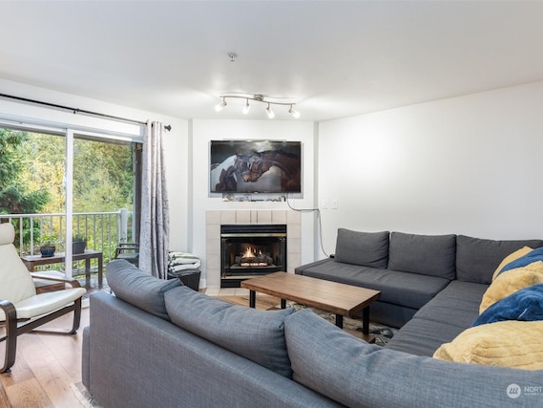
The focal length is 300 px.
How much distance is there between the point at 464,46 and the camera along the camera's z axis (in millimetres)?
2191

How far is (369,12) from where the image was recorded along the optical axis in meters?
1.81

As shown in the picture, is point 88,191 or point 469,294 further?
point 88,191

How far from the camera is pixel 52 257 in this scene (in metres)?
3.36

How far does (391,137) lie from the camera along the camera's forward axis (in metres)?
3.79

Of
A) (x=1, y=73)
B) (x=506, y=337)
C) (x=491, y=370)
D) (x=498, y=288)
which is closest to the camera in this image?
(x=491, y=370)

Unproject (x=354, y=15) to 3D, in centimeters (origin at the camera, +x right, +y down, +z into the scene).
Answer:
(51, -114, 183)

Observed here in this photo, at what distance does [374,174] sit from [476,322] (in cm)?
287

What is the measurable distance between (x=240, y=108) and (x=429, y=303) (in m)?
2.91

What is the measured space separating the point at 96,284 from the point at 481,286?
4.35 meters

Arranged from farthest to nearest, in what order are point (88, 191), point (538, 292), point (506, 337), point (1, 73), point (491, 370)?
1. point (88, 191)
2. point (1, 73)
3. point (538, 292)
4. point (506, 337)
5. point (491, 370)

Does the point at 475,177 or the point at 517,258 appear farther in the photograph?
the point at 475,177

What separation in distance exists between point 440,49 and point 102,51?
2.55 metres

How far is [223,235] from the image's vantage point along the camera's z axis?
4.26 meters

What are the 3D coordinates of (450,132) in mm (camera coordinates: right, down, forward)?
(2004, -800, 3363)

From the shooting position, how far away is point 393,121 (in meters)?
3.77

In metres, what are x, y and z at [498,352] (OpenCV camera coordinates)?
(0.60, 0.39, 0.79)

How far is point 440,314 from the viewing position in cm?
206

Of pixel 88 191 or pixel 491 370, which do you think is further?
pixel 88 191

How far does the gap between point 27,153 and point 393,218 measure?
4.26m

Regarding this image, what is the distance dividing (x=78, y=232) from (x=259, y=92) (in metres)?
2.86

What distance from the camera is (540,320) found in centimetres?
97

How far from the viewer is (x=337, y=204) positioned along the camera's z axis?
4.28 metres
